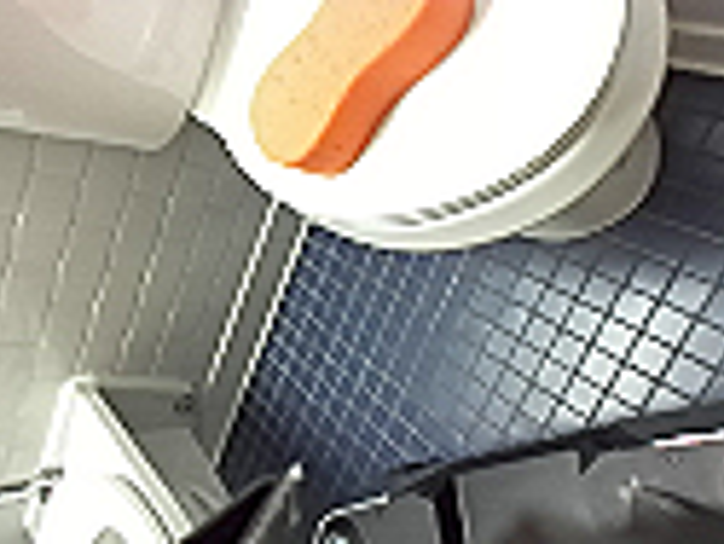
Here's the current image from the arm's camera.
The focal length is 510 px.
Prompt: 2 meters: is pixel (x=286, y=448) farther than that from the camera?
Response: no

